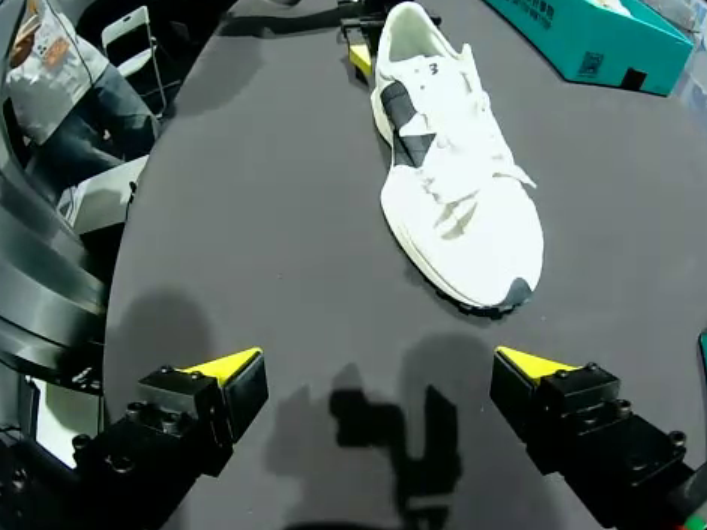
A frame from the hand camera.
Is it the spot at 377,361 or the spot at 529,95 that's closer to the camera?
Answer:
the spot at 377,361
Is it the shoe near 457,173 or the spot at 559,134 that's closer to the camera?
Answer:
the shoe near 457,173
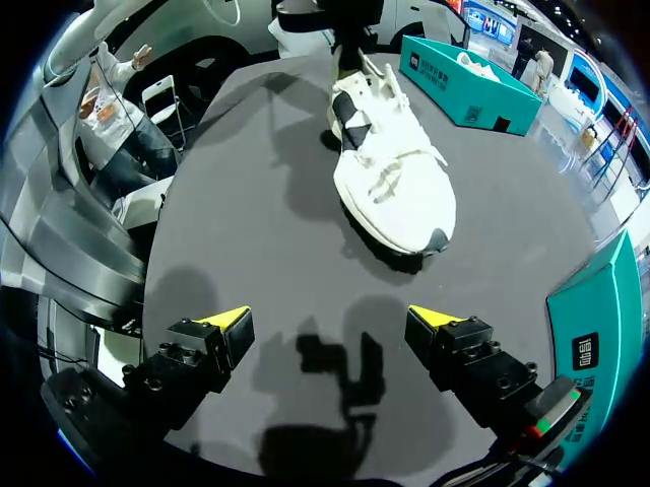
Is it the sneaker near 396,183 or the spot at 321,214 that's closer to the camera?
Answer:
the sneaker near 396,183
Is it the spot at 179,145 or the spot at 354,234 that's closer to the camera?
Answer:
the spot at 354,234
